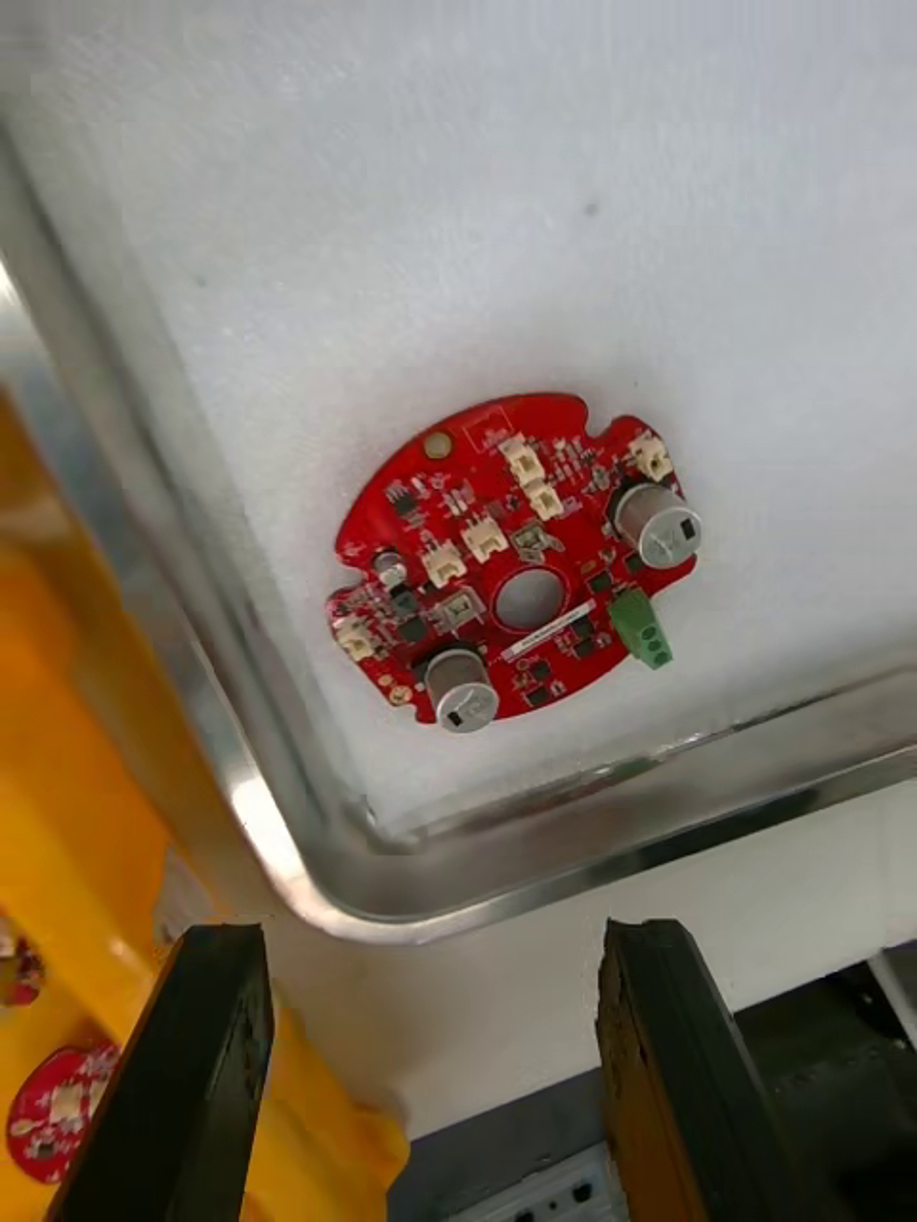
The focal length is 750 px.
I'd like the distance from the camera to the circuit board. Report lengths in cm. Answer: 17.6 centimeters
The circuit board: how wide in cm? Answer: 8.8 centimeters
